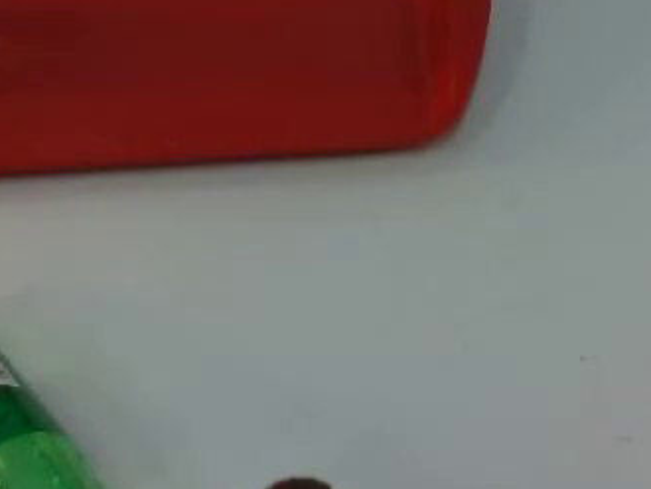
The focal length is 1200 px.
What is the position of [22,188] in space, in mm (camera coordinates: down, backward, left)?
(-25, -531, 131)

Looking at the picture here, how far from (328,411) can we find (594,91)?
0.661 ft

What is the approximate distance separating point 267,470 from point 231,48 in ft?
0.735

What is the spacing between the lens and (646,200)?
0.497 metres

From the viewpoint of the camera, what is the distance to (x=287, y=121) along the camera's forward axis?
53.8 centimetres

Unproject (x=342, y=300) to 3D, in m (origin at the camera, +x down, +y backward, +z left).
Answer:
(0.022, -0.477, -0.007)

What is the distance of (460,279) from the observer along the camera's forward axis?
47.9 cm

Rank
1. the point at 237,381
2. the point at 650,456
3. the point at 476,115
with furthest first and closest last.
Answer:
1. the point at 476,115
2. the point at 237,381
3. the point at 650,456

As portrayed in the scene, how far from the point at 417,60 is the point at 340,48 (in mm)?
38

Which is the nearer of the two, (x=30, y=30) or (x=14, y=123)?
(x=14, y=123)

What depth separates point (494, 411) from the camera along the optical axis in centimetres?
43.9

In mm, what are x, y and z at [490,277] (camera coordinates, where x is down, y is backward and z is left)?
(13, -478, -66)

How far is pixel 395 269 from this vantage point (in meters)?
0.485

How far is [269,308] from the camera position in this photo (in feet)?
1.568

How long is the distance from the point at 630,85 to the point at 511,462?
0.202 meters

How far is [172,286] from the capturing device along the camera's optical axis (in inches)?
19.26

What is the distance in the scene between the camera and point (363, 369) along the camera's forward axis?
455 mm

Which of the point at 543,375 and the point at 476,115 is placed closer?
the point at 543,375

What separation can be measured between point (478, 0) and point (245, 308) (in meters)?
0.190

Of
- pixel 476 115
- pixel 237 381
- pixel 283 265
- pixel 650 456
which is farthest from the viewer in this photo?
pixel 476 115

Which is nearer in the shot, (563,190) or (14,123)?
(563,190)

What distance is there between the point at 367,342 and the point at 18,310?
0.462 feet

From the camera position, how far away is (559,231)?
0.489 m
